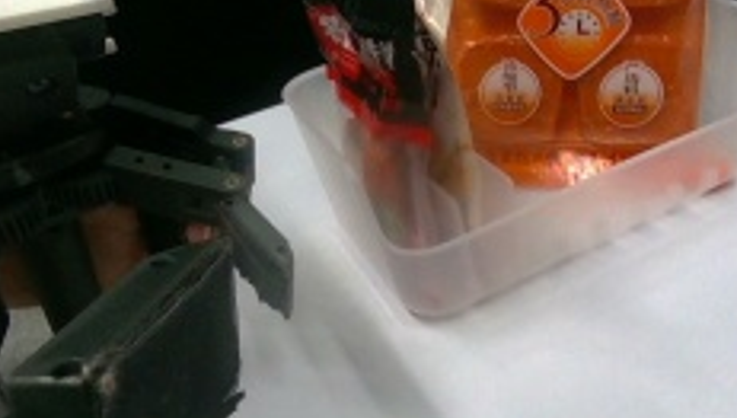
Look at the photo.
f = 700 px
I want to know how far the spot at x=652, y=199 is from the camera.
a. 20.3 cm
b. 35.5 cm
b

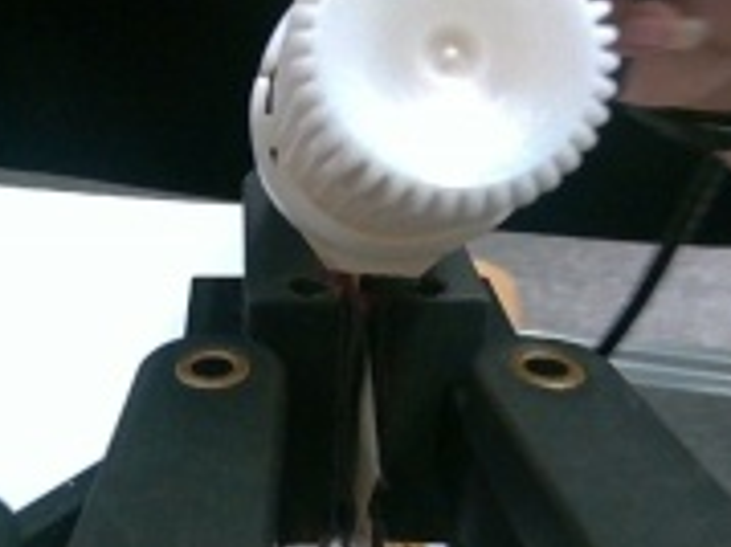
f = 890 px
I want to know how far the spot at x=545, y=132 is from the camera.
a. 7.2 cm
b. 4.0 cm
a

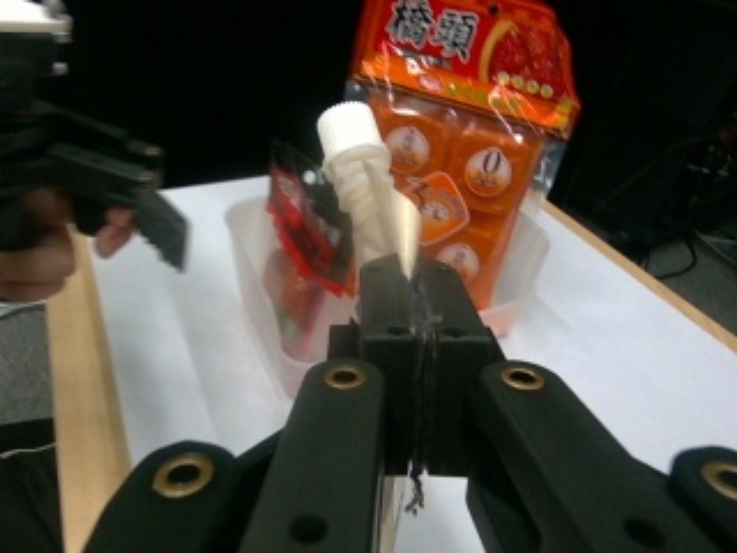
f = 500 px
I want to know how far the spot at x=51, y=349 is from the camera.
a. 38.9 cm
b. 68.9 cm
a

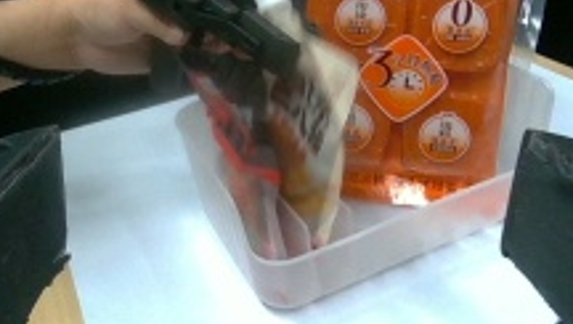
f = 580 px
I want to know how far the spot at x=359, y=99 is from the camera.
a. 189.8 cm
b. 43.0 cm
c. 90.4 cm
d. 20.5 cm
b

